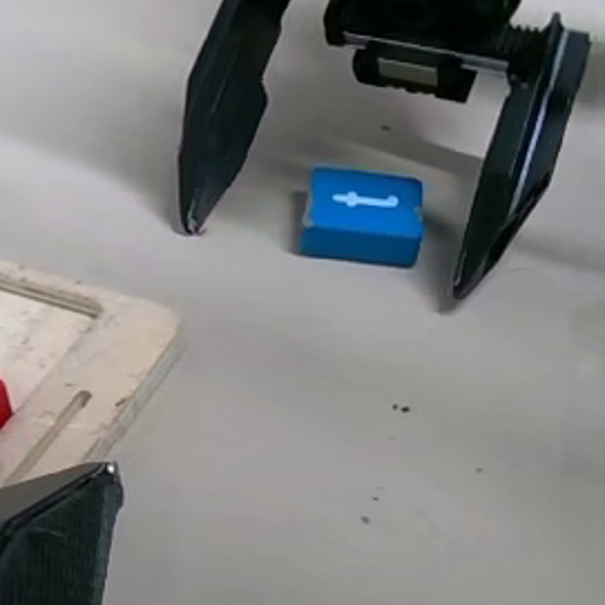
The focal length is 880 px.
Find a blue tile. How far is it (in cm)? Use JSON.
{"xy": [365, 215], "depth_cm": 22.6}
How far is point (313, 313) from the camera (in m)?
0.212
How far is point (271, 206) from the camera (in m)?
0.242
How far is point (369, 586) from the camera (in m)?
0.158
